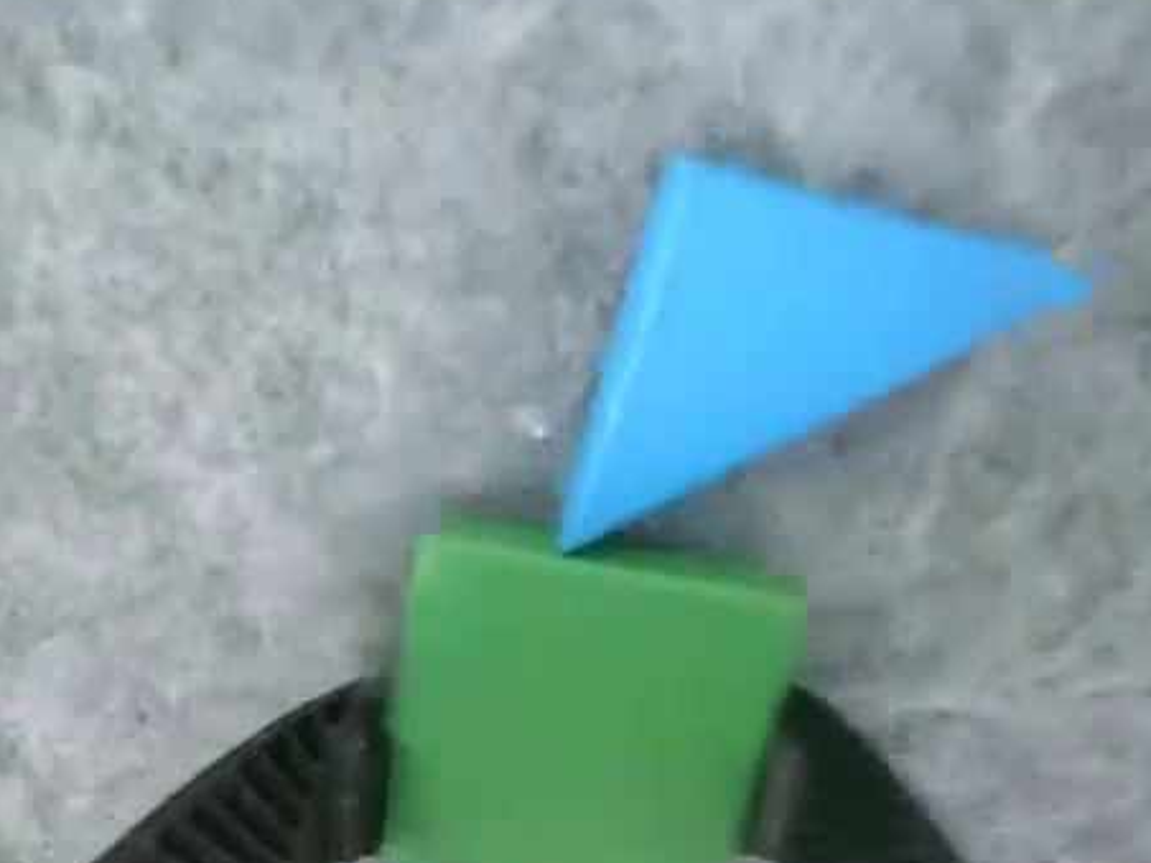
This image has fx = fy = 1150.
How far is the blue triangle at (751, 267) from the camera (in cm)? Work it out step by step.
Actual span ≈ 2.4 cm
Edges: (698, 158), (827, 420)
Span in the image = √((827 - 698)² + (420 - 158)²) = 292 px
Distance from the camera = focal length × actual span / span in the image = 1150 × 2.4 / 292 = 9.5 cm
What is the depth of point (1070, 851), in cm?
12.5
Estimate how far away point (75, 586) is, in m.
0.112
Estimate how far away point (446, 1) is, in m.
0.090
